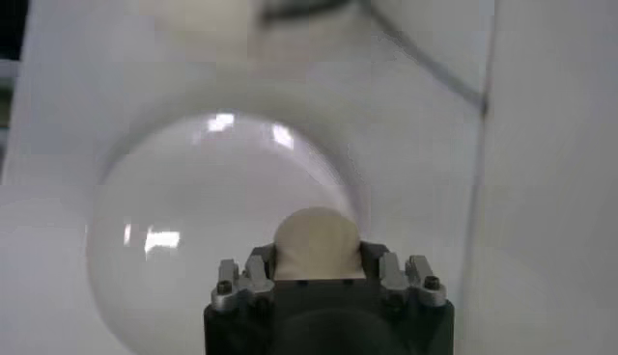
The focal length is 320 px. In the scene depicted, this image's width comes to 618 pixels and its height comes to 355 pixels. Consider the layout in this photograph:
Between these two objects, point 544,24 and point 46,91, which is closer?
point 46,91

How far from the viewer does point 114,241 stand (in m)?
0.37

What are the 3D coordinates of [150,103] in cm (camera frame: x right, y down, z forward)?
(-19.7, -9.7, 38.8)

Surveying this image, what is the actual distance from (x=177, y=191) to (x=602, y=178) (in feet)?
2.08

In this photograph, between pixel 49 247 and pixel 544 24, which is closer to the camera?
pixel 49 247

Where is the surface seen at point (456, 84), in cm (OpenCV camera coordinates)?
(21.2, -14.4, 46.2)

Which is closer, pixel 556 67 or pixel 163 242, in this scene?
pixel 163 242

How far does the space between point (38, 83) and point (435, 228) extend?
1.756ft

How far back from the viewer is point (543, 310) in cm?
43.1

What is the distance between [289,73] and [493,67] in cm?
30.9

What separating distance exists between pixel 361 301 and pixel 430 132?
36.4cm

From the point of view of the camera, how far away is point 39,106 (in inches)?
14.47

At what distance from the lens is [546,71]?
483mm

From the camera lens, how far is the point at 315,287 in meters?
0.16

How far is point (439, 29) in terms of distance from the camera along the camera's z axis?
1.498ft

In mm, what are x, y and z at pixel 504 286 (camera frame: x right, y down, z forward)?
(278, 148, 453)

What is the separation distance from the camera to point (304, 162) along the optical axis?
1.338 feet

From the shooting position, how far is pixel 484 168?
1.540 ft

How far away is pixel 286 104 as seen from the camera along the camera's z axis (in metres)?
0.42

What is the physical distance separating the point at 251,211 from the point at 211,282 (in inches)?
3.94

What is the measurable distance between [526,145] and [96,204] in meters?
0.59
